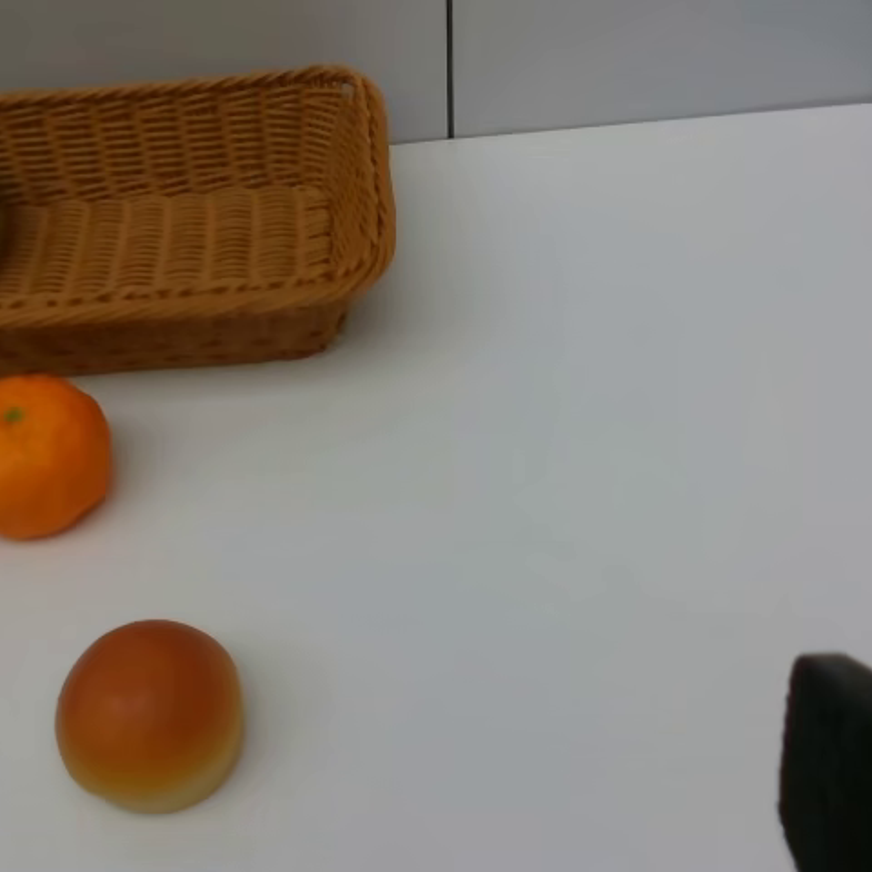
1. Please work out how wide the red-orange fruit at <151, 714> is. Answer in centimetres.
around 6.5 cm
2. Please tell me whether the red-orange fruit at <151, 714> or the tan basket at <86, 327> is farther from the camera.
the tan basket
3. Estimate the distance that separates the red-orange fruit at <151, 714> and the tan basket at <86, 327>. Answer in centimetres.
around 20.4 cm
